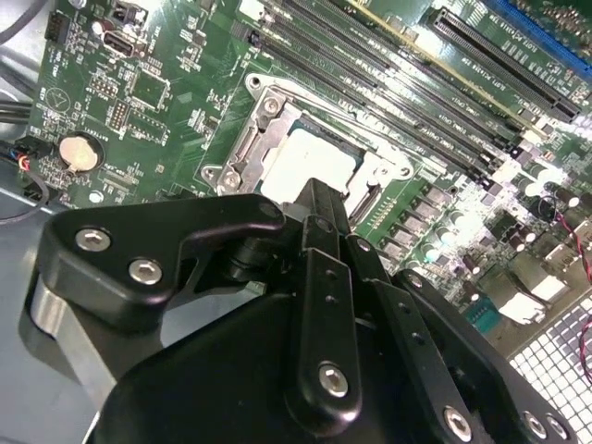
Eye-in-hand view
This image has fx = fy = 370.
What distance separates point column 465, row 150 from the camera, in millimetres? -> The z-distance from the camera to point column 465, row 150 is 200 millimetres.
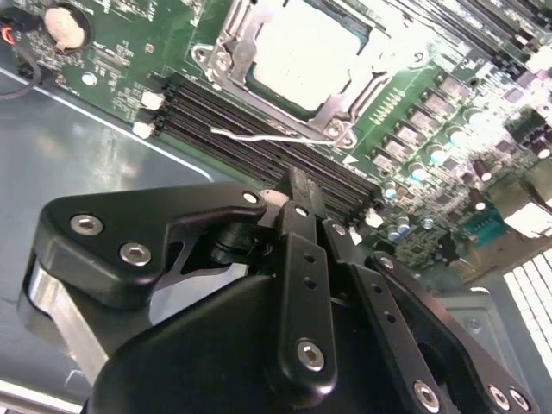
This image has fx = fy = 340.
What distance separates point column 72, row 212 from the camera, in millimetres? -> The z-distance from the camera to point column 72, row 212 is 72 millimetres.
